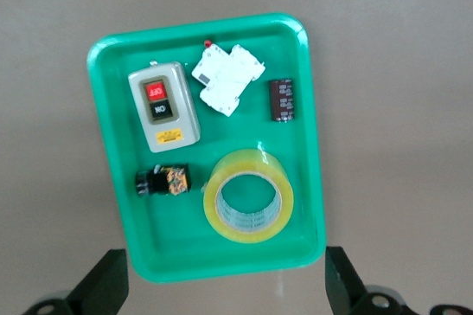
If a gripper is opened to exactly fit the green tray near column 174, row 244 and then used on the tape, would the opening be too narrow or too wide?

too wide

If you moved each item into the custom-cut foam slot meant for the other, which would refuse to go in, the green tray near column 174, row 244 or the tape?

the green tray

